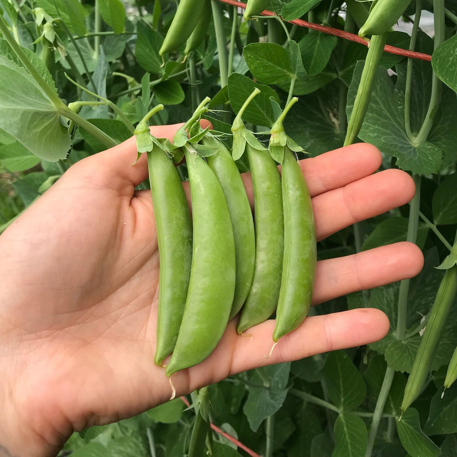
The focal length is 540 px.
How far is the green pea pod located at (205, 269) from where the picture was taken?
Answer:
Approx. 19 centimetres.
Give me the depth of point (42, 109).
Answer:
Approx. 18 centimetres.
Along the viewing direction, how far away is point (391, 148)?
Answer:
Approx. 21 centimetres.
